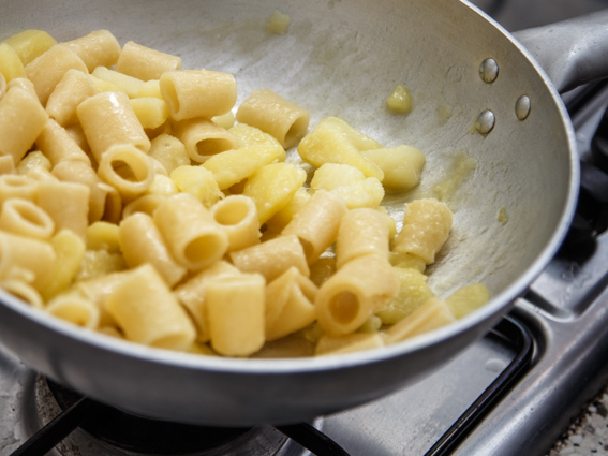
A gripper closing on the golden pasta piece at (150, 311) needs an opening of about 21 mm.
To grasp the pasta tube at (355, 294), the gripper must open about 19 mm.
The estimate for the length of the gas burner cap at (147, 431) is 86 mm.
The width across the diced potato at (406, 296) works out to 16 mm.
The overall length of the golden pasta piece at (150, 311) works out to 30 mm.
The true length of the pasta tube at (355, 294), not its pixel size, is 32 mm.
